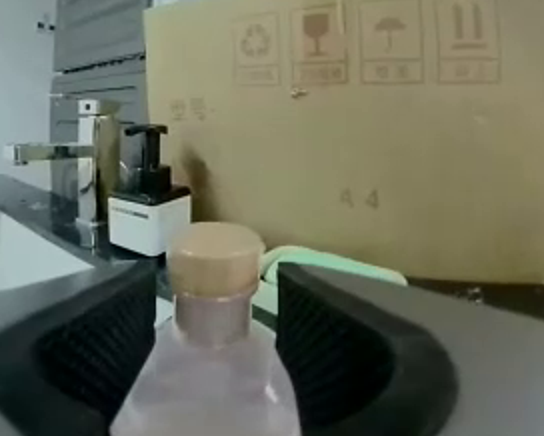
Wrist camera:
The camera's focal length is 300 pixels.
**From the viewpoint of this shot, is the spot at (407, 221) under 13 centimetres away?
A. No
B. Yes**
A

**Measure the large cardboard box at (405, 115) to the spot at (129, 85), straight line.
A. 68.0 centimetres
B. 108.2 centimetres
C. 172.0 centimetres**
A

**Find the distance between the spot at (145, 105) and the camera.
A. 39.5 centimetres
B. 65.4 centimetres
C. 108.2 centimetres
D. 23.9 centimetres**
B

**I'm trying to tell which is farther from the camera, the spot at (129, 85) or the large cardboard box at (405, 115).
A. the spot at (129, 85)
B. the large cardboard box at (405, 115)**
A

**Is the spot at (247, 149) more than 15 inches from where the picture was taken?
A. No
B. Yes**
A

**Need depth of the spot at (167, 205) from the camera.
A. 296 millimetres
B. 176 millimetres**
A

